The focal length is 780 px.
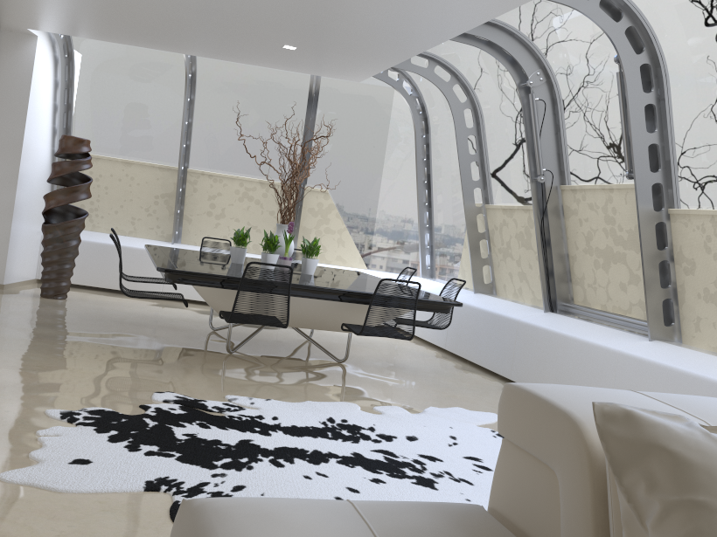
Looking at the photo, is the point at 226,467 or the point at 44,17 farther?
the point at 44,17

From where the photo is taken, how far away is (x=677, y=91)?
5.53 meters

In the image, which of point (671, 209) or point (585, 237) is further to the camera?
point (585, 237)

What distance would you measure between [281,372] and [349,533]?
4.48m

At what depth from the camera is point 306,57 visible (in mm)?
7804

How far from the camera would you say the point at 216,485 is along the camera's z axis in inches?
139

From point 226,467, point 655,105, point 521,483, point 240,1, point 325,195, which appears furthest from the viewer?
point 325,195

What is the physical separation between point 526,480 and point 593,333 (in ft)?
14.4

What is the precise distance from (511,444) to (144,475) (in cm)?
191

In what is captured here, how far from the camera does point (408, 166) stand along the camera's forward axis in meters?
10.2

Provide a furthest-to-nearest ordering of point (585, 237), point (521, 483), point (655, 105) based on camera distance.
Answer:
point (585, 237), point (655, 105), point (521, 483)

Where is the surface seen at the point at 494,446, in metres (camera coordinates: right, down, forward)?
(0.85, 1.12, 4.88)

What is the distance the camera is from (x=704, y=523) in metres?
1.55

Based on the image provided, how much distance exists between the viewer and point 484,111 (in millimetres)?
8432

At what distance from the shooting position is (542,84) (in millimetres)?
6999

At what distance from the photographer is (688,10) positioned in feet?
16.8

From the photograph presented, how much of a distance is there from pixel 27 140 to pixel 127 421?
579 cm

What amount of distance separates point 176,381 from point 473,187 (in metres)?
4.39

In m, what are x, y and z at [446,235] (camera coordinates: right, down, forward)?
(1.15, -0.43, 10.06)

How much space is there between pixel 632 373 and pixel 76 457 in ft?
12.6

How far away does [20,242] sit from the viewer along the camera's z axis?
9273 millimetres

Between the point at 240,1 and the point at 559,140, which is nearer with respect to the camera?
the point at 240,1

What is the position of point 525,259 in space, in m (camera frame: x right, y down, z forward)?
(1.74, -0.09, 8.00)
